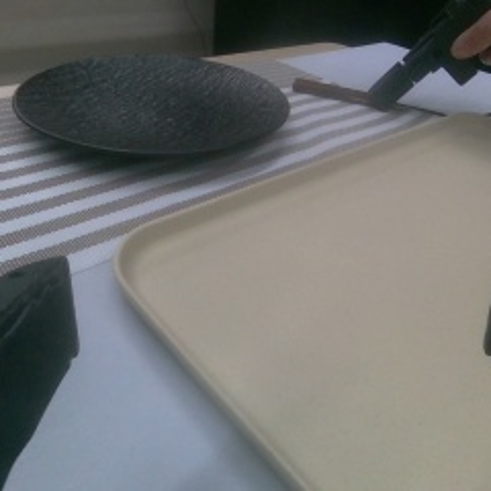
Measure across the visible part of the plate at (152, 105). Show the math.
Physical size ≈ 20.2 cm
Edges: (15, 105), (287, 105)
Size in the image = 287 - 15 = 272 px
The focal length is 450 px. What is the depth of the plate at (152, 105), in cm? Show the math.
Depth = focal length × physical size / size in the image = 450 × 20.2 / 272 = 33.4 cm
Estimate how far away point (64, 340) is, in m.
0.09
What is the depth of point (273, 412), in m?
0.16
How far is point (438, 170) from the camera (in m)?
0.33
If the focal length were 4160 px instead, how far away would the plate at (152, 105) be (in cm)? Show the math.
Depth = focal length × physical size / size in the image = 4160 × 20.2 / 272 = 308.9 cm
